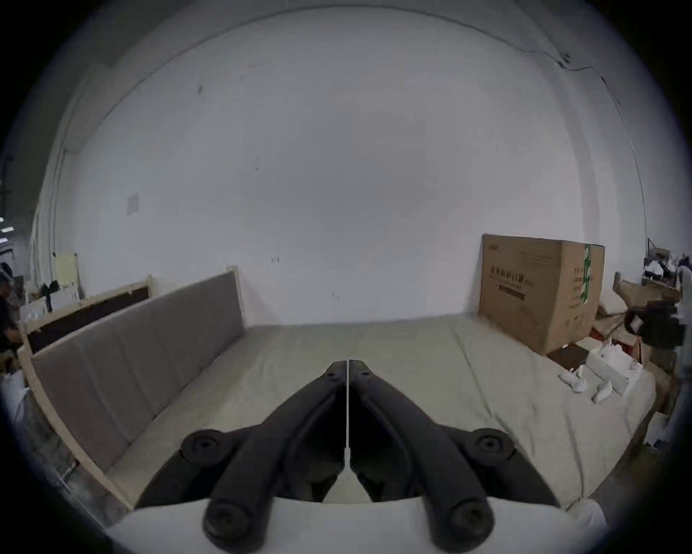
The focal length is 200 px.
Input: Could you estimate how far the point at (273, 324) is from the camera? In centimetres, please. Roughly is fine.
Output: 121
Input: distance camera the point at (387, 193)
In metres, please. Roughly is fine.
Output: 1.06
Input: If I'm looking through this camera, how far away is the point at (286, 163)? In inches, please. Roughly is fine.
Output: 40
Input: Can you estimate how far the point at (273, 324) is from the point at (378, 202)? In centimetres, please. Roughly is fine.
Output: 96
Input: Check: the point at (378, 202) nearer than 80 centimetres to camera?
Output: No.
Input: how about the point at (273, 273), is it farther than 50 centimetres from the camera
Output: Yes.
